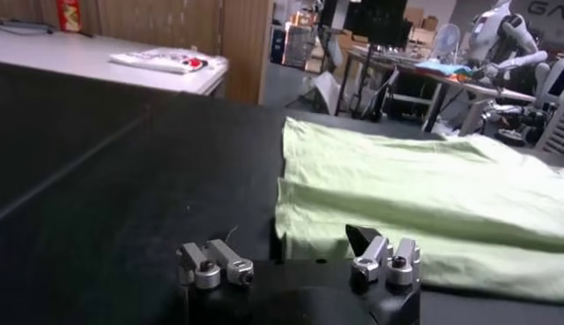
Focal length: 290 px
camera depth of the spot at (222, 229): 251 mm
camera proximity the spot at (487, 160) vs the spot at (122, 184): the spot at (122, 184)
the spot at (41, 303) camera depth: 168 mm
how much farther the spot at (514, 142) is than the spot at (394, 237): 2502 mm
viewer distance to the spot at (78, 286): 180 mm
the spot at (41, 303)–the spot at (514, 142) distance: 3546 mm
